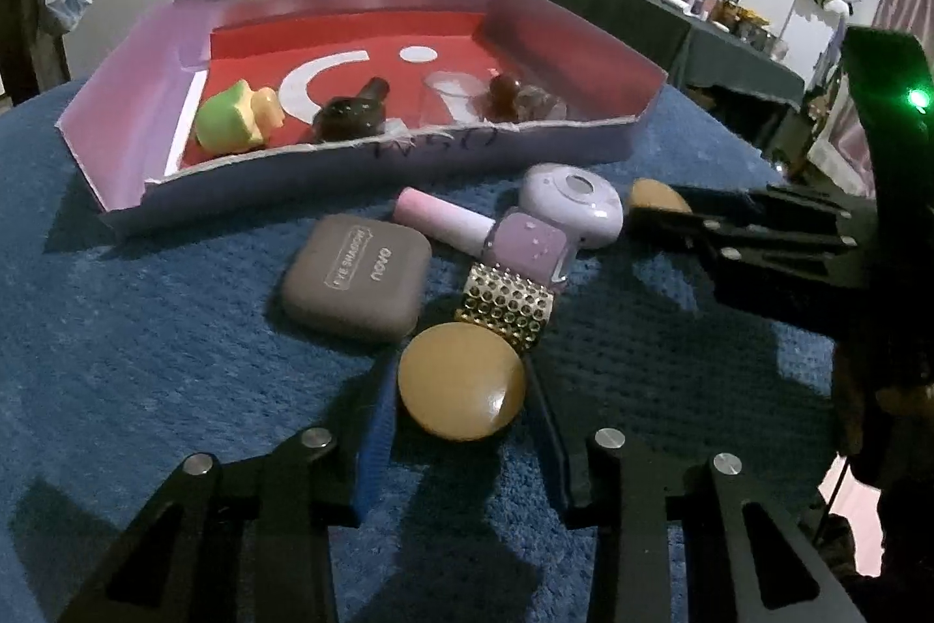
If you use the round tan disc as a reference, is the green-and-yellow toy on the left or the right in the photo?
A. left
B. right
A. left
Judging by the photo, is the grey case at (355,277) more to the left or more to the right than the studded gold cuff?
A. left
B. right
A. left
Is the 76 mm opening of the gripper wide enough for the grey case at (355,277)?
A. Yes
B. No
A. Yes
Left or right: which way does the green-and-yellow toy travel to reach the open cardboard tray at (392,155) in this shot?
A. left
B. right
B. right
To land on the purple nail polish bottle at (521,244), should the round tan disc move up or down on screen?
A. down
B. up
B. up
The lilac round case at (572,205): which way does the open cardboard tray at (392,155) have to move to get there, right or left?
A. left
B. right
B. right
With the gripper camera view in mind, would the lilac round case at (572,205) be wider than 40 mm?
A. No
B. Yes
B. Yes
